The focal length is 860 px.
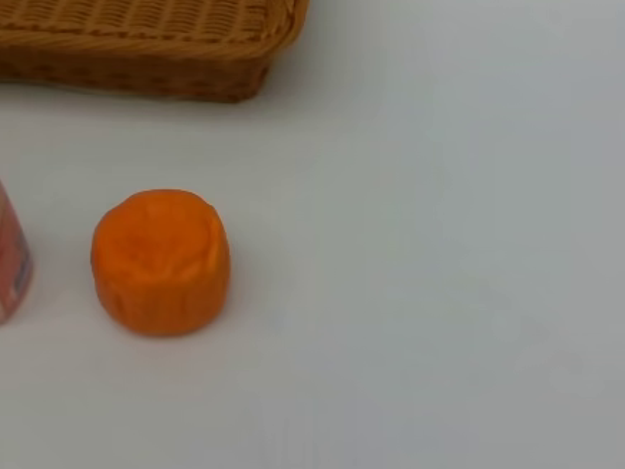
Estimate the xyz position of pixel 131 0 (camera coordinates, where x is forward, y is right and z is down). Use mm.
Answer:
(600, -127, -163)

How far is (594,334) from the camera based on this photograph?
1.428 ft

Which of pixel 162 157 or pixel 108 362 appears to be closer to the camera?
pixel 108 362

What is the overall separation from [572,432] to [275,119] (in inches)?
9.92

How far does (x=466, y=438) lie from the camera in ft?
1.301

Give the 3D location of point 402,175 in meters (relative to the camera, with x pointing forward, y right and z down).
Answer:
(0.505, 0.052, -0.034)

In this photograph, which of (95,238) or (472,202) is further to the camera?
(472,202)

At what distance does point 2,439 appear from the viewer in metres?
0.391

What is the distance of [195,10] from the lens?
0.595m

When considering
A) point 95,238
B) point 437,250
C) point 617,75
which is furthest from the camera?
point 617,75

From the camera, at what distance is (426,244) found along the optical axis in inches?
18.52

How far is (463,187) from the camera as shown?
500mm

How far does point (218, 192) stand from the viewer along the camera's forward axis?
493 mm

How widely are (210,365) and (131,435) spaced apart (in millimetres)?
50

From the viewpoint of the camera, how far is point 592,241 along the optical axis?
47.4 cm

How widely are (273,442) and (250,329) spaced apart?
0.063 m

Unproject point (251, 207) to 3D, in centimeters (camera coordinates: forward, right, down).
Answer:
(48.6, -3.4, -1.5)

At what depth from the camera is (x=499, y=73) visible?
567 mm

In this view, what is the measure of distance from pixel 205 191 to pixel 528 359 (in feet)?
0.651

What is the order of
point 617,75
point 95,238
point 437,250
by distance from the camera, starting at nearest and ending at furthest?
point 95,238
point 437,250
point 617,75

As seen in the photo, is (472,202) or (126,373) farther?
(472,202)

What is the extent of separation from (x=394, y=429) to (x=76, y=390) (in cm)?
15.0

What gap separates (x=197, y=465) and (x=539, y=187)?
25.1 cm
